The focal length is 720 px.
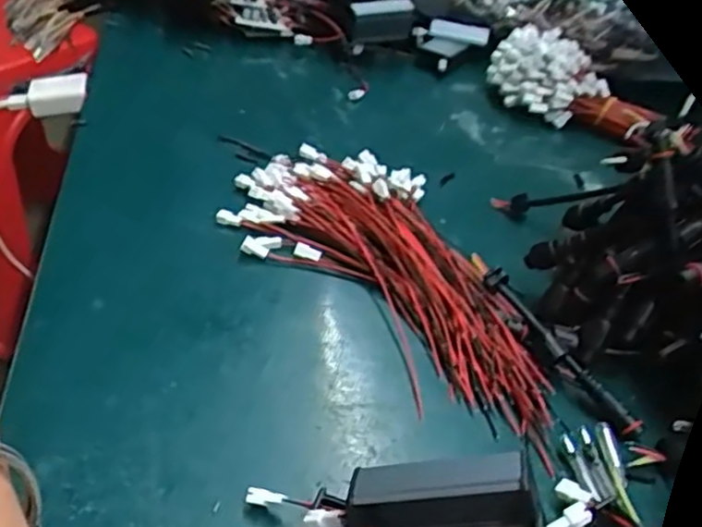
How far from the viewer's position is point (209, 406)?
0.283 meters

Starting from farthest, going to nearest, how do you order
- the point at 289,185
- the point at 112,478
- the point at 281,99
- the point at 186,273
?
the point at 281,99, the point at 289,185, the point at 186,273, the point at 112,478

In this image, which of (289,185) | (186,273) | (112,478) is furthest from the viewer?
(289,185)

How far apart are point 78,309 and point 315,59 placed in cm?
32.4

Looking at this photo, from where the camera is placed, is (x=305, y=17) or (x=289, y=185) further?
(x=305, y=17)

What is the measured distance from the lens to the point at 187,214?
38.4cm

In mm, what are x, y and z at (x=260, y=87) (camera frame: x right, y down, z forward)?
(-65, -128, 520)

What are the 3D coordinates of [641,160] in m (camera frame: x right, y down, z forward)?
(0.135, -0.048, 0.333)

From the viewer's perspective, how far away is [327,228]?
37.0cm

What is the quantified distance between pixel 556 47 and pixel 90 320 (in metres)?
0.364

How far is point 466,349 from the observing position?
0.314 m

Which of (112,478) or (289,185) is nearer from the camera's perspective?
(112,478)

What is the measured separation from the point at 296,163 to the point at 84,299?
5.76 inches

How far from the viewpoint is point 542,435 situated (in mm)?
284

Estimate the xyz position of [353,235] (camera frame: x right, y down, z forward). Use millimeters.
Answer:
(1, -14, 366)

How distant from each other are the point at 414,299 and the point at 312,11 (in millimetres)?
317

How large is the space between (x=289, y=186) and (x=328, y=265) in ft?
0.193

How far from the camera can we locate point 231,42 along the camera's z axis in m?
0.570

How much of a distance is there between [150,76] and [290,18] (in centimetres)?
13.2

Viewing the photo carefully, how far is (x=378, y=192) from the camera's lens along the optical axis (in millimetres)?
381

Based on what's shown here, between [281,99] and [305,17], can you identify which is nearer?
[281,99]

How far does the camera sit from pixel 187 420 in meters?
0.276

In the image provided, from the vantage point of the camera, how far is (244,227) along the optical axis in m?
0.374
